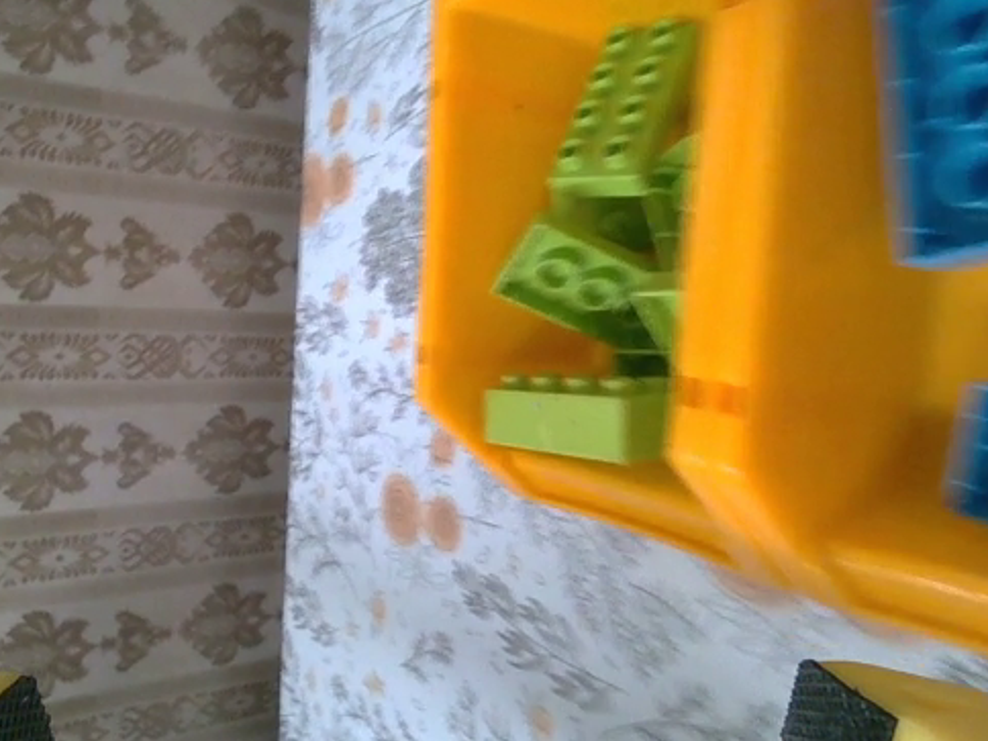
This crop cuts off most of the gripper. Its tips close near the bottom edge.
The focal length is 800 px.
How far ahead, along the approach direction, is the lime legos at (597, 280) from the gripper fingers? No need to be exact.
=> 7 inches
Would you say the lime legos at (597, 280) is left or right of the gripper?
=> Right
